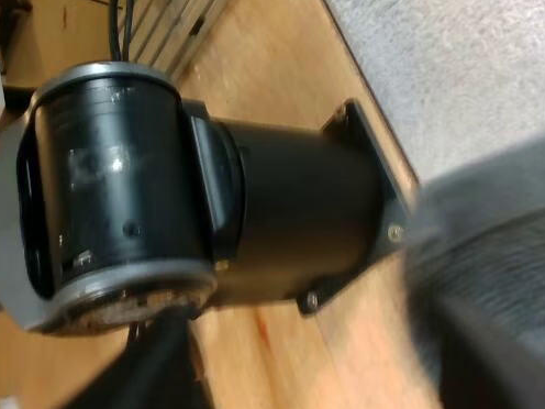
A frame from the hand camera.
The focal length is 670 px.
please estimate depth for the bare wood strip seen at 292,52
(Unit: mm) About 379 millimeters.
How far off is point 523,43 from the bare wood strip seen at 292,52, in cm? About 14.4 centimeters.
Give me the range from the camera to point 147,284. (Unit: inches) About 7.6 inches.
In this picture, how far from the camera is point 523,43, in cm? About 26.8 centimeters.
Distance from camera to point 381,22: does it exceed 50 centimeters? No.
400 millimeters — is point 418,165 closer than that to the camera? Yes.
